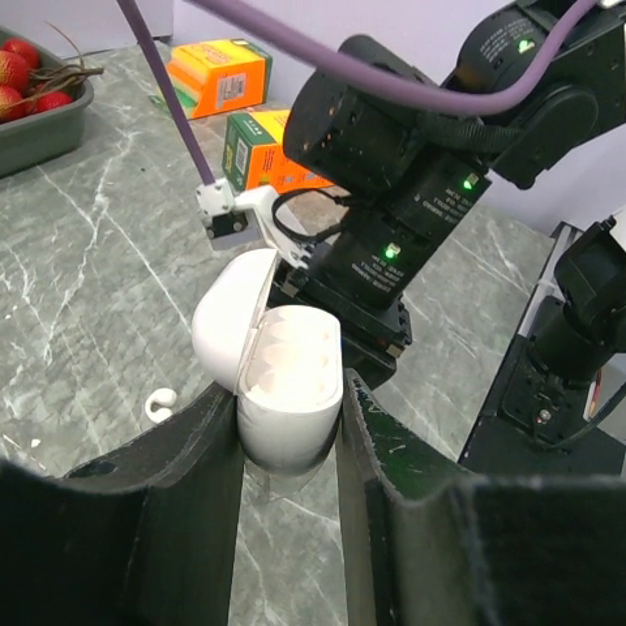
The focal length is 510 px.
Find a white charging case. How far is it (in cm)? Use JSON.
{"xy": [274, 357], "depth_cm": 12.4}
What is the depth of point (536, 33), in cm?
24.9
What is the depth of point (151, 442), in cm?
8.6
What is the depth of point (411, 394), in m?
0.446
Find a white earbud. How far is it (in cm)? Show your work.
Position in the image: (158, 404)
Edge pixels: (148, 417), (173, 392)
Size in pixels = √((173 − 148)² + (417 − 392)²) = 35 px
True size ≈ 2.5 cm
Distance from the camera = focal length × true size ÷ size in pixels = 510 × 2.5 ÷ 35 = 36.4 cm
